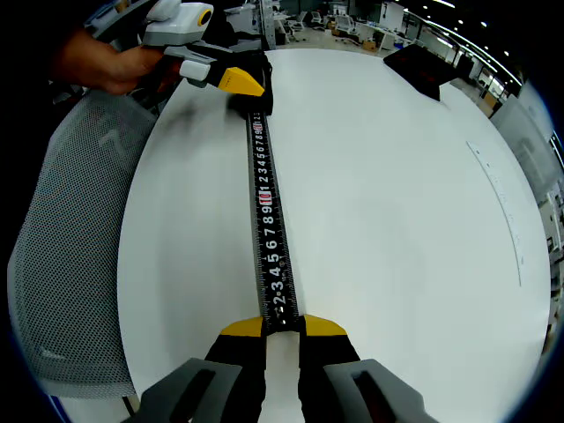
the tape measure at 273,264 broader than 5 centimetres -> No.
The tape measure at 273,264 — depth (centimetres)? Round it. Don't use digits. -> Twelve centimetres.
